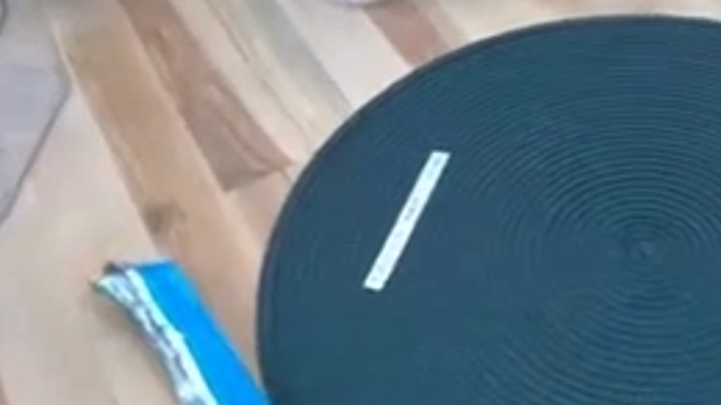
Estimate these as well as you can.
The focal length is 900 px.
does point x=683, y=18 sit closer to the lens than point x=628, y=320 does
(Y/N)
N
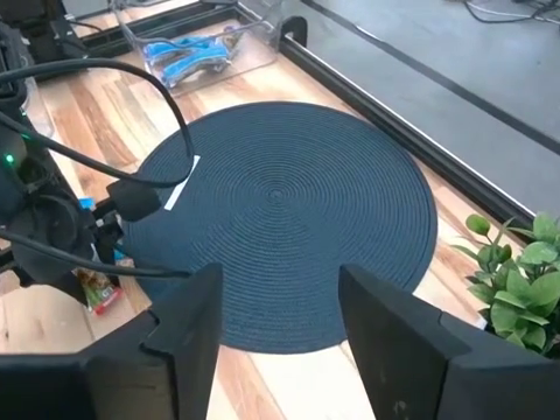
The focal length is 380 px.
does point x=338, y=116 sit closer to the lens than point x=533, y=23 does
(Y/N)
Y
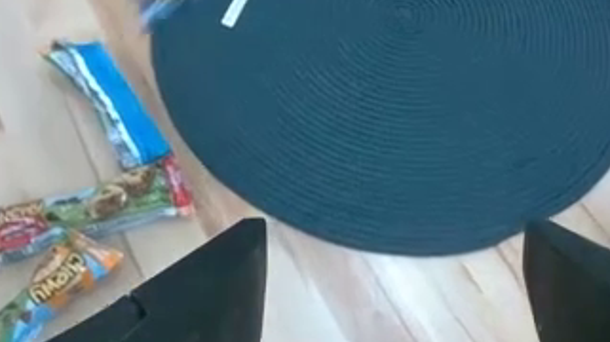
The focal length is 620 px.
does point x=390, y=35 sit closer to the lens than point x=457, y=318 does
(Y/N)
N
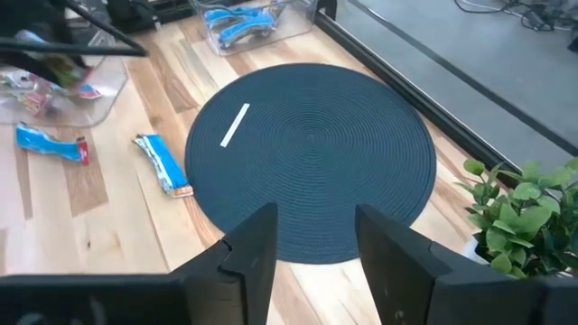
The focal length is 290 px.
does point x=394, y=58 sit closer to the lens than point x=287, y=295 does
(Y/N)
N
